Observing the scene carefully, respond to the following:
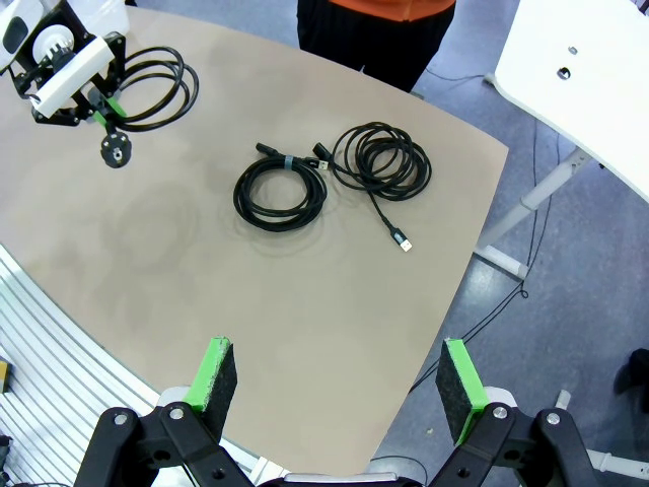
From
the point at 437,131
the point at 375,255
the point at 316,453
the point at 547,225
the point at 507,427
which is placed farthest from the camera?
the point at 547,225

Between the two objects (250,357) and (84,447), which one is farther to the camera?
(84,447)

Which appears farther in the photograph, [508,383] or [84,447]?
[508,383]

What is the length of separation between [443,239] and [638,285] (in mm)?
1724

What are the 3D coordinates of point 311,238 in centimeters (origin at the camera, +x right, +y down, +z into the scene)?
(-1.8, -1.7, 50.5)

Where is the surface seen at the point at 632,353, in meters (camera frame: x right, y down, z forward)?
(1.511, 0.502, 1.302)

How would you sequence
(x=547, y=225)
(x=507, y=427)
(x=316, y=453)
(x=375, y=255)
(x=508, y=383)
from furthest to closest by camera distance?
(x=547, y=225) > (x=508, y=383) > (x=375, y=255) > (x=316, y=453) > (x=507, y=427)

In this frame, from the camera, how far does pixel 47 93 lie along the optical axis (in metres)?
0.209

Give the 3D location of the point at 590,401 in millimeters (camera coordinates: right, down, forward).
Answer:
(1194, 673, 1247)

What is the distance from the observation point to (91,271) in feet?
1.583

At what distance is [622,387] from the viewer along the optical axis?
125.8 cm

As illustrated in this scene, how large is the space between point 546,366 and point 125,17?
1836mm

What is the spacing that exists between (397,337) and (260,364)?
18.1 centimetres

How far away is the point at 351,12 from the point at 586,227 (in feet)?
4.989

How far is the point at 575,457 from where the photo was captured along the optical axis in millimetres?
69

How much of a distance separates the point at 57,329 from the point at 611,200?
92.02 inches

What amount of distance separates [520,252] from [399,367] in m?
1.257

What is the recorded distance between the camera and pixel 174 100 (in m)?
0.575

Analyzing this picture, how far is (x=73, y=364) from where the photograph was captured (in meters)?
0.571

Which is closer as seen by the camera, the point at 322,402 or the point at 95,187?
the point at 322,402

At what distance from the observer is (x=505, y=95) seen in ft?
2.079

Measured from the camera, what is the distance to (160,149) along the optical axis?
54.5cm

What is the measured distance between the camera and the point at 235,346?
0.459m
